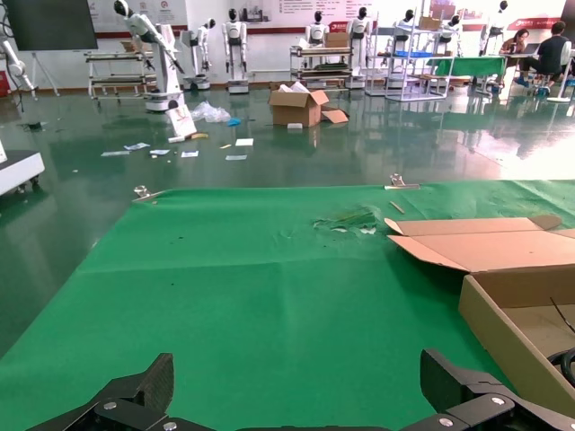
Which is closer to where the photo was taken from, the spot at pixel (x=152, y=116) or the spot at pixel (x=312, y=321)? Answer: spot at pixel (x=312, y=321)
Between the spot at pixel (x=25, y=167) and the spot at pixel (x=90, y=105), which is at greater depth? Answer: spot at pixel (x=90, y=105)
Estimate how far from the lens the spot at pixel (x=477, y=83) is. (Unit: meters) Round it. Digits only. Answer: 5.3
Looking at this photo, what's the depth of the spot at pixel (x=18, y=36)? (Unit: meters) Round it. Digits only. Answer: 4.6
